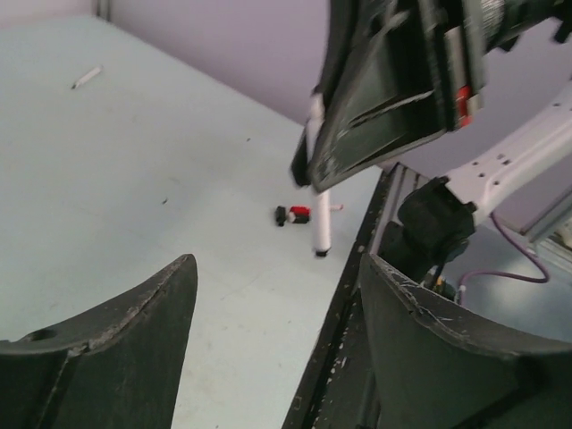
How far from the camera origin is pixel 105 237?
43.2 centimetres

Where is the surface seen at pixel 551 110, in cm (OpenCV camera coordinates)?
(30.8, -12.1, 44.2)

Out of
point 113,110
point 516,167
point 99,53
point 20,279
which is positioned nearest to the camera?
point 20,279

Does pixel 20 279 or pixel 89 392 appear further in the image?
pixel 20 279

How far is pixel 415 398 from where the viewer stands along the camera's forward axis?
8.7 cm

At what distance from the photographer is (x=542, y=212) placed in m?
0.736

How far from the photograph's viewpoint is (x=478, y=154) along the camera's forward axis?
2.418ft

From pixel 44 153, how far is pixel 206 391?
36.6cm

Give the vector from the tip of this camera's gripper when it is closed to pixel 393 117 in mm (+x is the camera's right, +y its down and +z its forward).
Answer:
(59, -69, 52)

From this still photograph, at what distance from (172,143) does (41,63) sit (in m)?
0.269

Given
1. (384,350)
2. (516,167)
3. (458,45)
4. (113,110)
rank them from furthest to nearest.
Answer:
(113,110) > (516,167) > (458,45) > (384,350)

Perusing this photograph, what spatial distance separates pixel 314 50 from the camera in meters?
0.740

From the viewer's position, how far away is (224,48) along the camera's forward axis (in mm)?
803

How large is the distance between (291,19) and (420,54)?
61.3cm

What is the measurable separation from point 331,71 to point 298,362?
0.313m

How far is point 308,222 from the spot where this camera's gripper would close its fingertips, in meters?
0.426

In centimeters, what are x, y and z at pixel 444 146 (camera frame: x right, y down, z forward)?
(31.2, -13.4, 75.4)

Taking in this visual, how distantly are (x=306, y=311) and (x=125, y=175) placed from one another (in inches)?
11.66

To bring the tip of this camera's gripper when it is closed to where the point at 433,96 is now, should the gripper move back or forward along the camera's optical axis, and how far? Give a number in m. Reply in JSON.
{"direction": "forward", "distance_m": 0.044}

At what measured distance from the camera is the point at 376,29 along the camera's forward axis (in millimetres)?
177

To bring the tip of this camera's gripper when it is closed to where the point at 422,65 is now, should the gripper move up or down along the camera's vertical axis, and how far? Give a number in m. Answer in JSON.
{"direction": "up", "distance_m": 0.092}

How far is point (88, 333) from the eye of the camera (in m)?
0.074

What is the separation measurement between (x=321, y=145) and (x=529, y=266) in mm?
685

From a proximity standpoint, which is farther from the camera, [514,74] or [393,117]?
[514,74]

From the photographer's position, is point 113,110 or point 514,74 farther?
point 514,74

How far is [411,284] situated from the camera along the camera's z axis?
0.107 metres

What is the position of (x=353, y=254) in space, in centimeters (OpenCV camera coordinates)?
(9.7, 5.7, 55.5)
